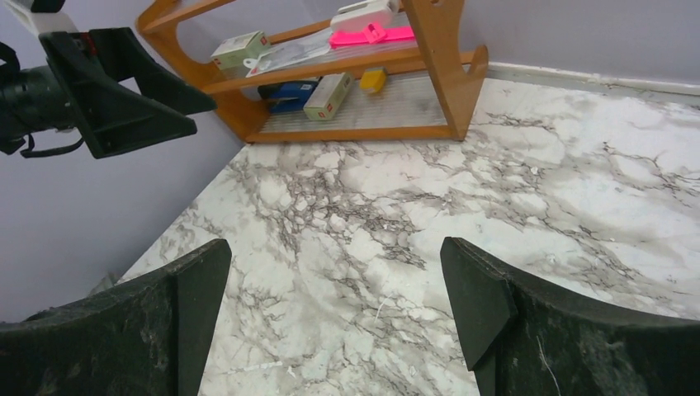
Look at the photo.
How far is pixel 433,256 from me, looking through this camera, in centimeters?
around 44 cm

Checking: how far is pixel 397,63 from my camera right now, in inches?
around 17 in

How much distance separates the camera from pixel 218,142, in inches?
around 32 in

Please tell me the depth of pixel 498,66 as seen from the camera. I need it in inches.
around 23 in

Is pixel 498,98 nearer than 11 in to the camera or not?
no

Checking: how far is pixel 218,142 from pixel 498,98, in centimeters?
around 60 cm

